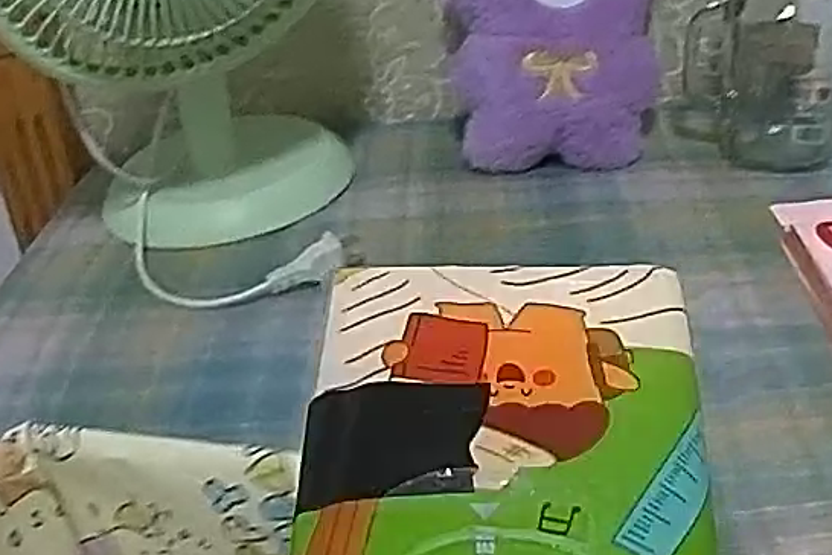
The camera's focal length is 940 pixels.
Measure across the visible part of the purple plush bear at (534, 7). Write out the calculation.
True size ≈ 12.8 cm
Edge pixels: (450, 10), (648, 5)
Size in the image = √((648 − 450)² + (10 − 5)²) = 198 px
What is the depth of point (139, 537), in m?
0.257
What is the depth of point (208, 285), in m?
0.506
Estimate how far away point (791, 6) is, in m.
0.531
